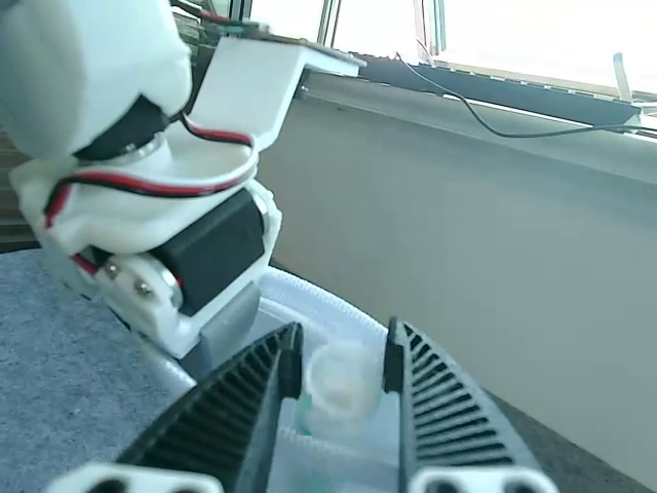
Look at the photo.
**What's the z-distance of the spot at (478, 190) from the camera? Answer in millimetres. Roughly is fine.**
449

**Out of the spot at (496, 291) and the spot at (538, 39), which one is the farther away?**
spot at (538, 39)

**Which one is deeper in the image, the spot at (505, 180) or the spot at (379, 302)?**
spot at (379, 302)

